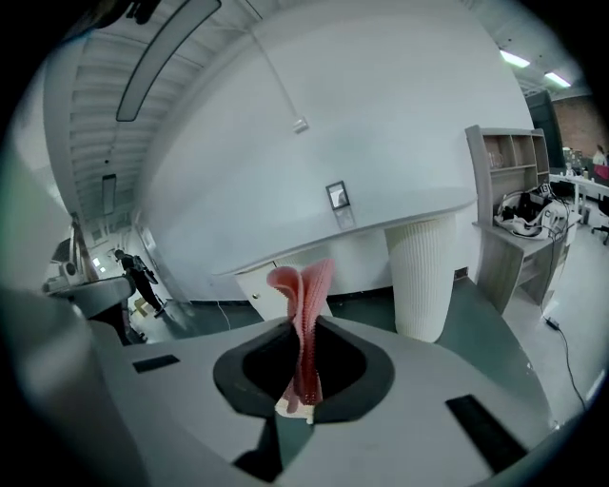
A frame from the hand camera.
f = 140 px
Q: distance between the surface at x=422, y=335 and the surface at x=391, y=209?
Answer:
Looks like 639 millimetres.
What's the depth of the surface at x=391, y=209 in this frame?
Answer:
Maybe 441 millimetres.
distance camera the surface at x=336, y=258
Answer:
1009 millimetres from the camera.
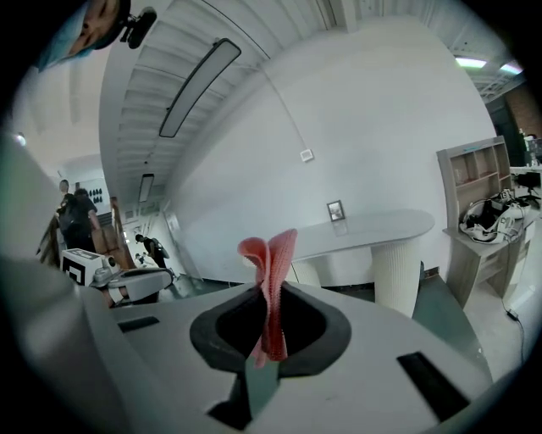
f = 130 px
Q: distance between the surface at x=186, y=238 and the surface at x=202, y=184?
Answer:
Looks like 1490 millimetres.
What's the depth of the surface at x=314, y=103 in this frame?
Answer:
Maybe 826 millimetres.
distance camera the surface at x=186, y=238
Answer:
2470 millimetres from the camera.
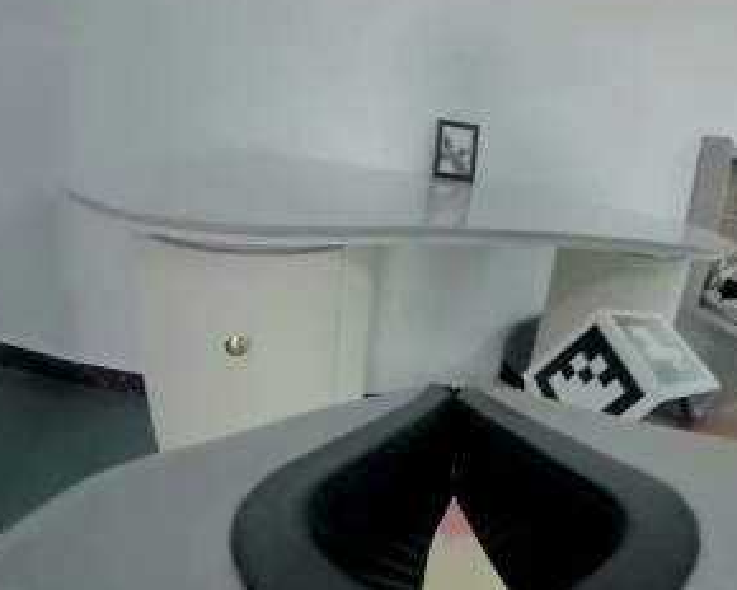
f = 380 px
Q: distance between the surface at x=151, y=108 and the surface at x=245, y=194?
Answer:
Looks like 593 millimetres.
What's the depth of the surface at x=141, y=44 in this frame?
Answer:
Maybe 762 millimetres.
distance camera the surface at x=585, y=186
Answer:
977 millimetres from the camera.
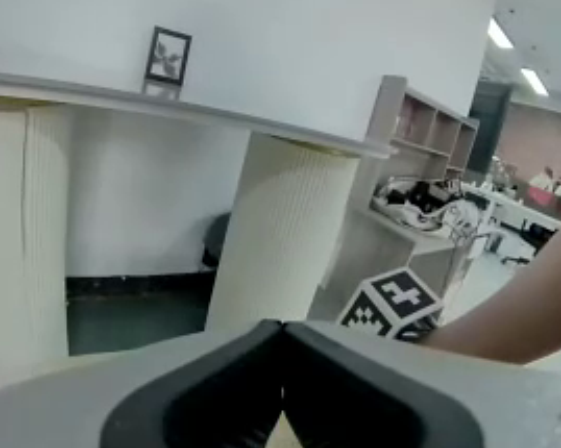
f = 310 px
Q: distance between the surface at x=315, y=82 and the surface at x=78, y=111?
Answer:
Looks like 819 millimetres.
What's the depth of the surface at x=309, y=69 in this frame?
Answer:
Maybe 1057 millimetres.
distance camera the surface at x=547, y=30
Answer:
2635 millimetres from the camera.
